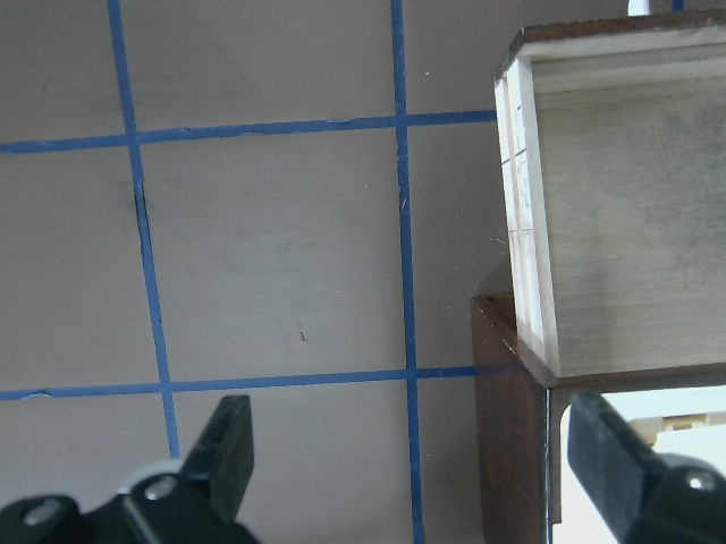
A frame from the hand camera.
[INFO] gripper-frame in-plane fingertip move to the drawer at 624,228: 6.2 inches right and 0.9 inches up
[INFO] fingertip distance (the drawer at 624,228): 10.7 inches
